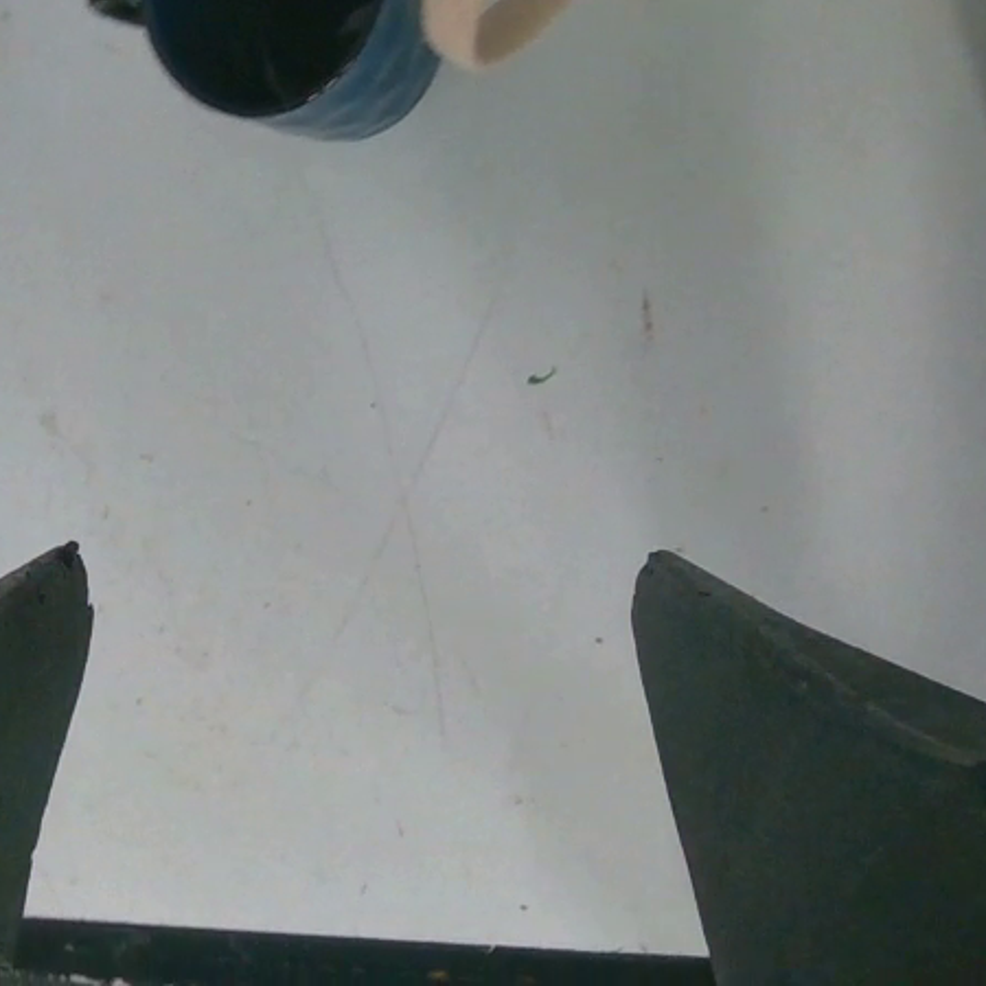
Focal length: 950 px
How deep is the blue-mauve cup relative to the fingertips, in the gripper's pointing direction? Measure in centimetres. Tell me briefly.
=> 29.6 centimeters forward.
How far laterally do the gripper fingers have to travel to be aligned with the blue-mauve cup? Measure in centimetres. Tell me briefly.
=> Estimate: 3.6 centimeters left.
